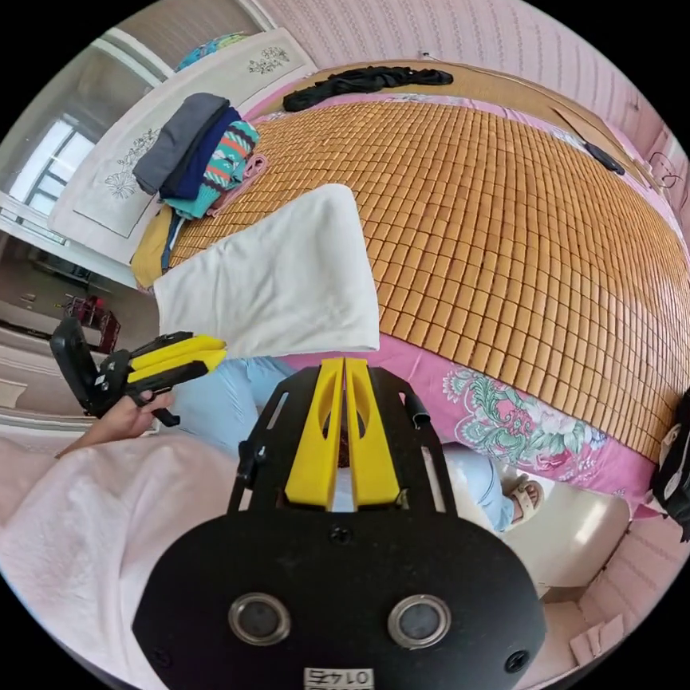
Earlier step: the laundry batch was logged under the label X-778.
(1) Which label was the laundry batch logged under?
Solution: The laundry batch was logged under X-778.
(2) Work out which of the mat at 516,232 and point 374,487 is closer to the camera.
Solution: point 374,487
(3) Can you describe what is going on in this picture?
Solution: A black gripper with yellow fingers points toward a bed where a white cloth lies partly folded near a stack of folded clothes. A person's hand on the left holds another gripper with yellow fingers. A black garment lies further back, and the walls are pale pink.
(4) Which is further into the scene, point 378,383 or point 412,518?
Solution: point 378,383
(5) Give me the depth of point 447,212. Roughly is fine.
Solution: around 33 cm
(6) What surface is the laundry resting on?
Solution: It is on a bed covered with a brown mat made of small tiles.
(7) Say the depth of point 385,319. Roughly is fine.
Solution: around 33 cm
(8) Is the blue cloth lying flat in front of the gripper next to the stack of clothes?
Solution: The cloth in front of the gripper is white, not blue.
